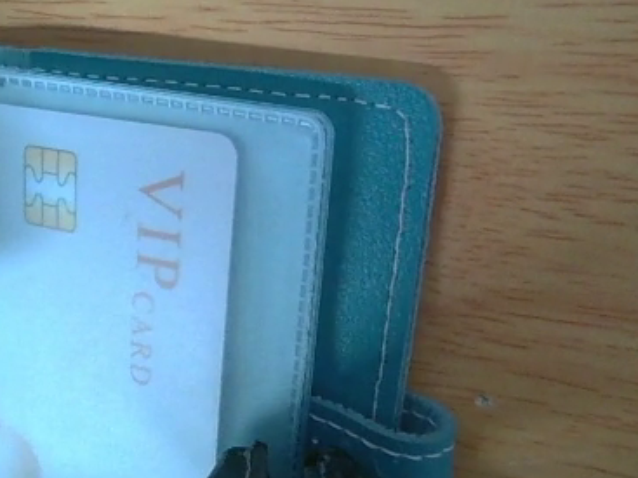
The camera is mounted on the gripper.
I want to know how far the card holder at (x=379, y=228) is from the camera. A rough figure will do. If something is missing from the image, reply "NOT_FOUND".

Its depth is about 9 cm.

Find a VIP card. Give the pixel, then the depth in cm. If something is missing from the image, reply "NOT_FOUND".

(x=105, y=350), 10 cm

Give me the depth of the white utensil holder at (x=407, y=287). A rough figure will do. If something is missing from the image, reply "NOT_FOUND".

NOT_FOUND

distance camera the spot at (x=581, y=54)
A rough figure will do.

Approximately 8 cm.

